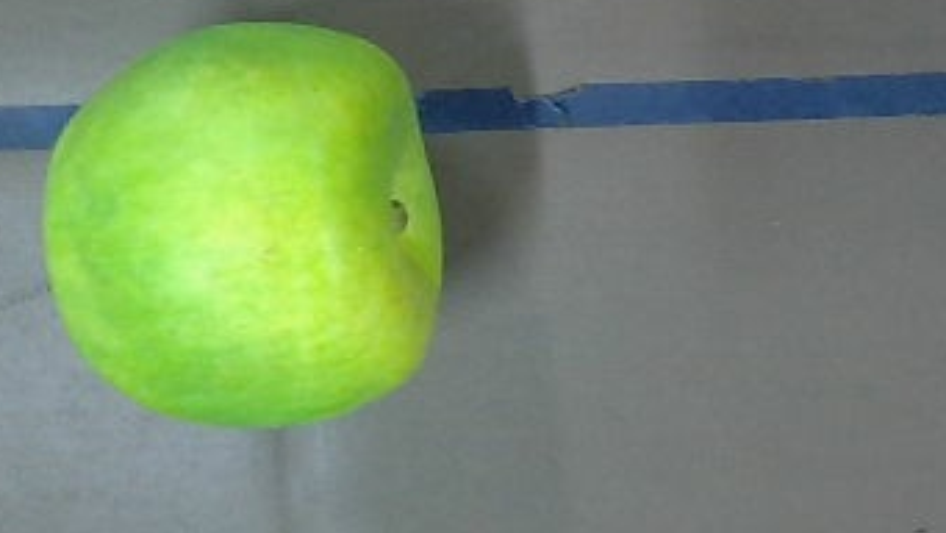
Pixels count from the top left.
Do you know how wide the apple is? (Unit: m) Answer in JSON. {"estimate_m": 0.078}
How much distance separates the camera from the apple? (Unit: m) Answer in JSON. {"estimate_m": 0.232}
